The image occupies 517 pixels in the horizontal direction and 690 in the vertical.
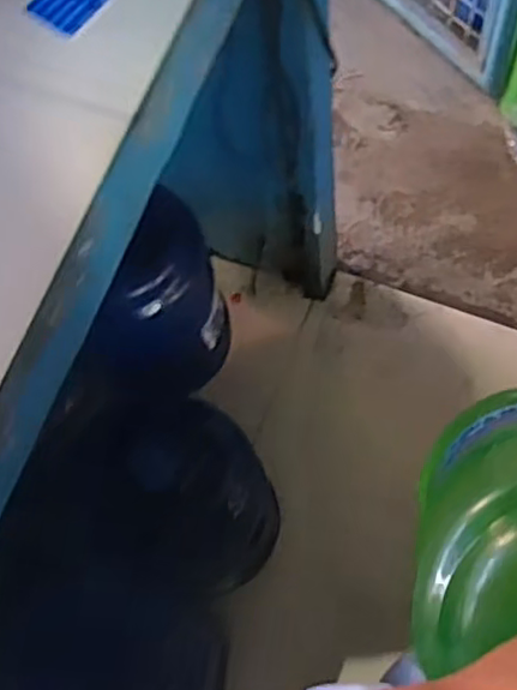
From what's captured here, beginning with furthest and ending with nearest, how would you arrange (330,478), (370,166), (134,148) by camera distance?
(370,166) > (330,478) > (134,148)

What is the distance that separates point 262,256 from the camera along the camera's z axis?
1471 millimetres

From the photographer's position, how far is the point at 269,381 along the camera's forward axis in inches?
59.94

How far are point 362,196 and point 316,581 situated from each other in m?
0.830

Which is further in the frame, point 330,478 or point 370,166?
point 370,166

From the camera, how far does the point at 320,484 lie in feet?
4.898

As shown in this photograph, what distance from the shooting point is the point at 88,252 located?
0.660 m

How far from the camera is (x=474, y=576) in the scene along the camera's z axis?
0.509 metres

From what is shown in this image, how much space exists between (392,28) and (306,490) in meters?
1.117

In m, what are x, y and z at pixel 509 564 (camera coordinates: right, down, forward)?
(0.178, 0.156, 0.498)

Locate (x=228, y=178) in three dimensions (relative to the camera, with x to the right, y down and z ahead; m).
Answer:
(-0.040, -0.277, 1.348)

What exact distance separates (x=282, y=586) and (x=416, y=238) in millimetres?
783

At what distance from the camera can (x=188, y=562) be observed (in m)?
1.003

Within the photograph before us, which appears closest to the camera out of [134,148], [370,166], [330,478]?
[134,148]

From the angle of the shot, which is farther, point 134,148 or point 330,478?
point 330,478

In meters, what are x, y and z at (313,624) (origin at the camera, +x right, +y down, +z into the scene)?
(0.111, 0.555, 1.435)

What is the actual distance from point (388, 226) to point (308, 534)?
68.0 centimetres

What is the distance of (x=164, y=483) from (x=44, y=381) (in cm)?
39.3

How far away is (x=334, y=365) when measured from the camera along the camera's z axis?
4.949 ft

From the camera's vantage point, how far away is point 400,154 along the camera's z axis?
173.2 cm

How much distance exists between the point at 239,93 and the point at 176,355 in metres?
0.411

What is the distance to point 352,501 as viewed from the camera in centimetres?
147.2
